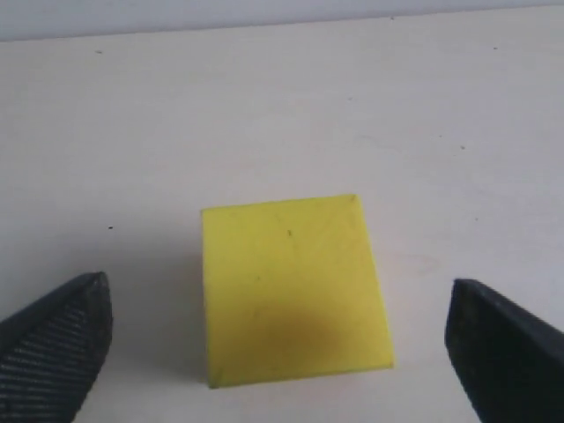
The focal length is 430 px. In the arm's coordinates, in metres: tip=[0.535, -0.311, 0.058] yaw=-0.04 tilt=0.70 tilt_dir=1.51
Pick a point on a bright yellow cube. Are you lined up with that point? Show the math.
Bright yellow cube: pixel (294, 304)
Going straight down, the gripper lands at: (283, 314)
Offset right in the image ~ 0.004 m
Offset up in the image ~ 0.003 m
Image right, in the arm's axes = (cos(yaw), sin(yaw)) = (cos(-0.04), sin(-0.04)) = (0.999, -0.040)
Image up, in the arm's axes = (-sin(yaw), cos(yaw)) = (0.040, 0.999)
Move = offset right * image right + offset up * image up = 0.004 * (0.999, -0.040) + 0.003 * (0.040, 0.999) = (0.004, 0.003) m
New position = tip + move = (0.535, -0.311) + (0.004, 0.003) = (0.539, -0.308) m
Length of the move = sqrt(0.004**2 + 0.003**2) = 0.005 m
Lined up (within 0.02 m)? 0.005 < 0.02, so yes
